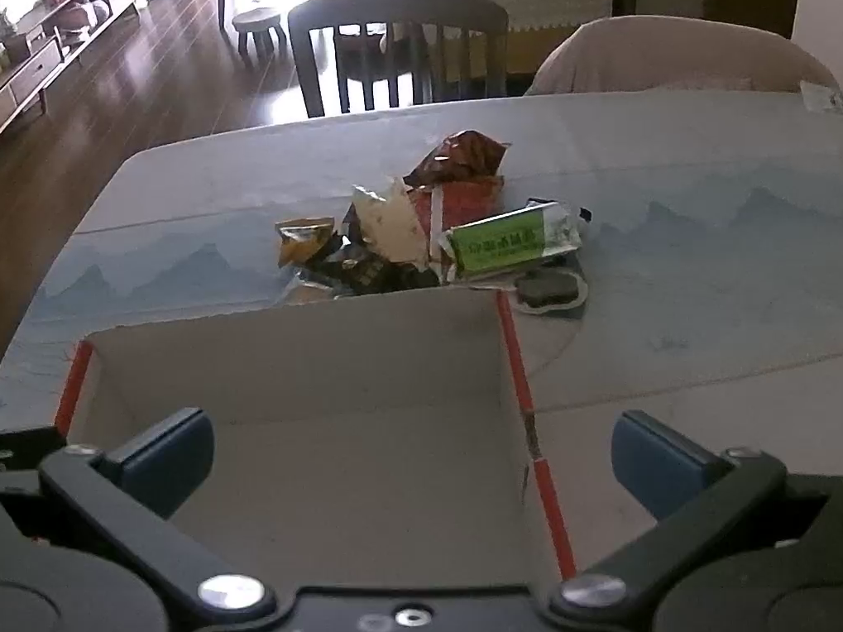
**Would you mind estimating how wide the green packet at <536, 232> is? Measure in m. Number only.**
0.044

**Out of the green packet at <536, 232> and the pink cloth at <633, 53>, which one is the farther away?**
pink cloth

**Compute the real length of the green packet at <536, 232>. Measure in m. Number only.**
0.111

